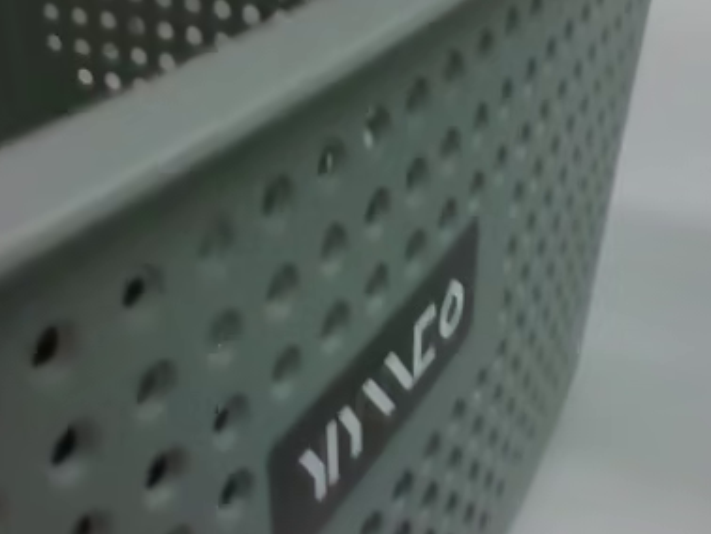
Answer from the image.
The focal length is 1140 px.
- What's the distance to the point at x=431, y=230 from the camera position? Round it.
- 15 cm
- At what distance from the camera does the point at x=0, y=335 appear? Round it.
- 8 cm
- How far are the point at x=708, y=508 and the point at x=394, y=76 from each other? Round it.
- 20 cm
